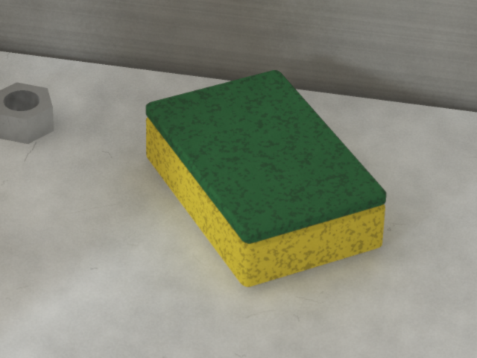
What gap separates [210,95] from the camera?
0.85 meters

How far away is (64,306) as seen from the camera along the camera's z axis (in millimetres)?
787

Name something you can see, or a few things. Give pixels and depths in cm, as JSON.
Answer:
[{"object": "nut", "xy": [25, 112], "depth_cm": 86.9}]

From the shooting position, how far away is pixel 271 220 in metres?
0.79

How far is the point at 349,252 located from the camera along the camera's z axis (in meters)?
0.81

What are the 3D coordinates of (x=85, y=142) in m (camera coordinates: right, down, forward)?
(-0.068, -0.016, 0.875)

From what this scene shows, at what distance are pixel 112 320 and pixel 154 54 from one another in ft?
0.60

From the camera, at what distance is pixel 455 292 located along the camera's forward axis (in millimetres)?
799

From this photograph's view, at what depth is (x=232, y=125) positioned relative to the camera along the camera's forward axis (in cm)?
83.7

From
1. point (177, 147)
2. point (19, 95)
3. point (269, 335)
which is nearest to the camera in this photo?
point (269, 335)

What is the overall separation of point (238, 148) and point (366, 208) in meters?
0.06

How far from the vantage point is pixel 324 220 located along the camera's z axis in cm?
79.4

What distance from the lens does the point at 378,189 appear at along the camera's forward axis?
2.638 ft

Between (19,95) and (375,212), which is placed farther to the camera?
(19,95)

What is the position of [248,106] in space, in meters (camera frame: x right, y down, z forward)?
(0.004, -0.031, 0.849)

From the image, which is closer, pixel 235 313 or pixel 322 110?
pixel 235 313

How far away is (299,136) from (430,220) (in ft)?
0.22

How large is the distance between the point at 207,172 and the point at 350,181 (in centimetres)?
5.9
